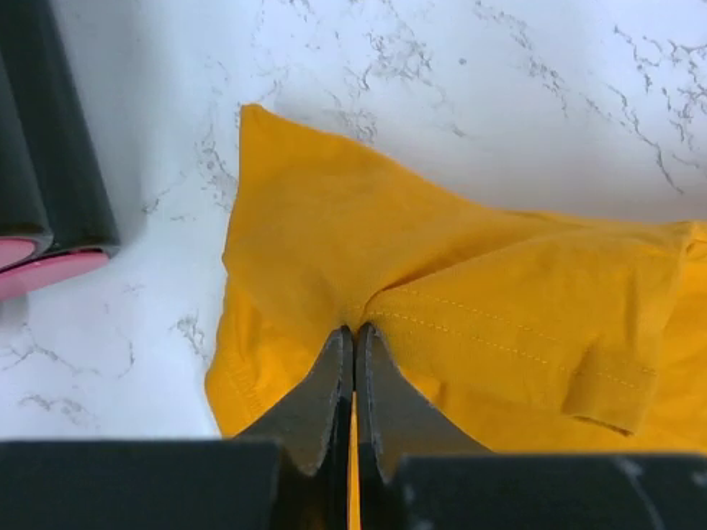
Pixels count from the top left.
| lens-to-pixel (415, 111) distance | 31.6 cm |
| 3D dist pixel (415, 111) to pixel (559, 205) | 9.4 cm |
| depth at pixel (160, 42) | 33.6 cm |
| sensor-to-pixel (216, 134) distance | 32.9 cm |
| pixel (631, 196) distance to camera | 30.0 cm |
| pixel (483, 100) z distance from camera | 31.2 cm |
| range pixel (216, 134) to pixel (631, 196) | 23.4 cm |
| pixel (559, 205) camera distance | 30.4 cm |
